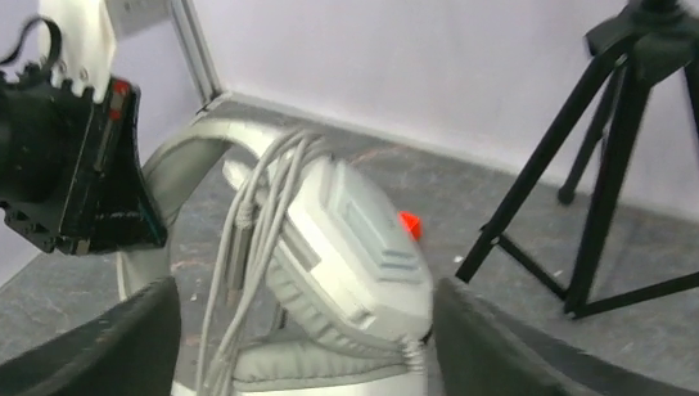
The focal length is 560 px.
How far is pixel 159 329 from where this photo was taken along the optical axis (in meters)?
0.123

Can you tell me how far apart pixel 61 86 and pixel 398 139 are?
0.517 meters

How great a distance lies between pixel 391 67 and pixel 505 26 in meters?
0.158

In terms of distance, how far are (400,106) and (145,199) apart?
467mm

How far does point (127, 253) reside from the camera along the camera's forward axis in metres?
0.356

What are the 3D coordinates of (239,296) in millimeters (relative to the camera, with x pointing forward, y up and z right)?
(278, -50, -56)

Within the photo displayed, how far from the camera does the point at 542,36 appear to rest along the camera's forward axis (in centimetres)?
58.9

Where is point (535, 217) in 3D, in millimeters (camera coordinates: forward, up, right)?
(622, -23, 202)

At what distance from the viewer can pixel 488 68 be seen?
64.4cm

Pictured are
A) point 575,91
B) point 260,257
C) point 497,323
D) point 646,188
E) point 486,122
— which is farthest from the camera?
point 486,122

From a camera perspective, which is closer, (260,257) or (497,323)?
(497,323)

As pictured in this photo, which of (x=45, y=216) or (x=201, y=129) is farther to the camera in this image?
(x=201, y=129)

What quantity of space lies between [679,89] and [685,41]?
278 mm

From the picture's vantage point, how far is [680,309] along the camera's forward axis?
519 mm

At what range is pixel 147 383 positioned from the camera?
0.113 meters

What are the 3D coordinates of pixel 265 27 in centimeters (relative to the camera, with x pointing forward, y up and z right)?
(78.8, 24.0, -12.0)

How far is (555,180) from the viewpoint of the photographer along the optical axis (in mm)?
660

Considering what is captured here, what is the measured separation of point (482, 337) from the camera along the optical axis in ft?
0.354

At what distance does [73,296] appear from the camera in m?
0.621

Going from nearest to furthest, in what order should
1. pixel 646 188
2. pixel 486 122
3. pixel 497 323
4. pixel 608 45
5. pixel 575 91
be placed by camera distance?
pixel 497 323
pixel 608 45
pixel 575 91
pixel 646 188
pixel 486 122

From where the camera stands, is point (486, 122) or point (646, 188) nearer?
point (646, 188)

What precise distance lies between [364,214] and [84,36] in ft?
0.552

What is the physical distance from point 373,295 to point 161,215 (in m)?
0.170
